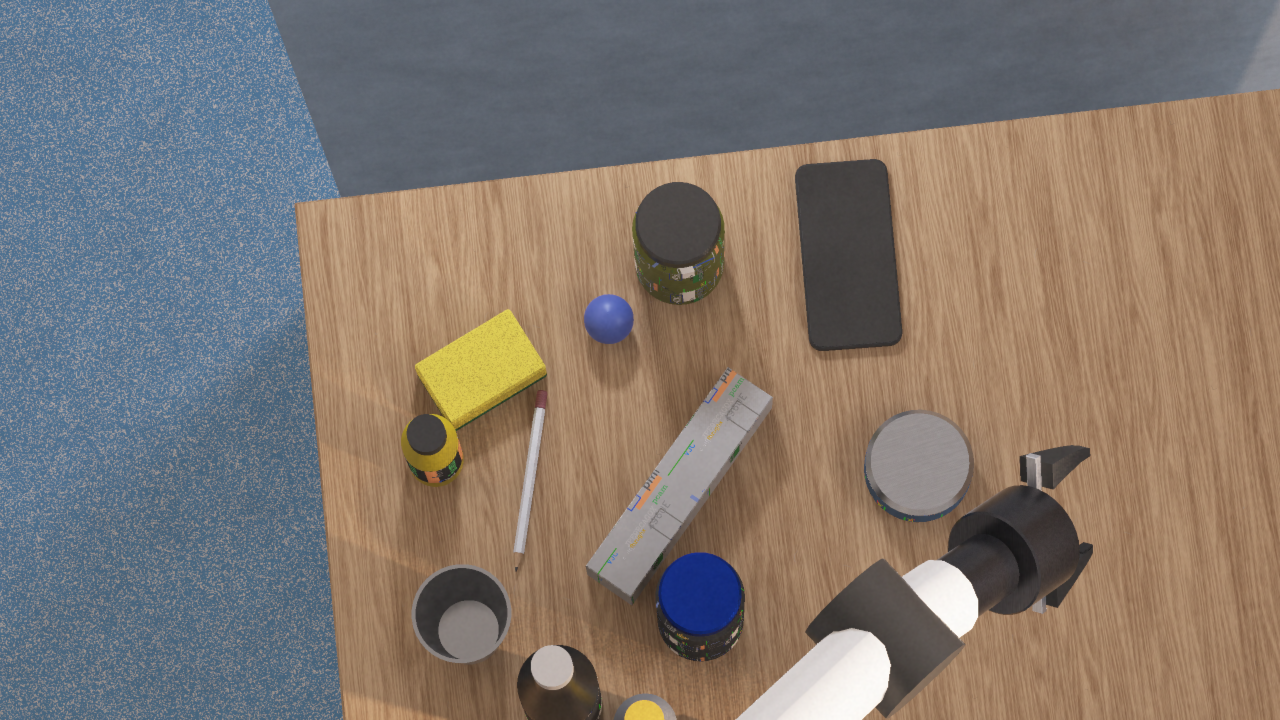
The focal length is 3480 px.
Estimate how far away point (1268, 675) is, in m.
2.706
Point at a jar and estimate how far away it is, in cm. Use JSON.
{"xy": [700, 606], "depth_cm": 260.3}
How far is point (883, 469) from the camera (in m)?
2.715
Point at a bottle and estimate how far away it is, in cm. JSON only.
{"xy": [432, 450], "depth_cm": 266.2}
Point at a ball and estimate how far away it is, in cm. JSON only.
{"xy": [608, 319], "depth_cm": 274.4}
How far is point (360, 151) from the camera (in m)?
3.332
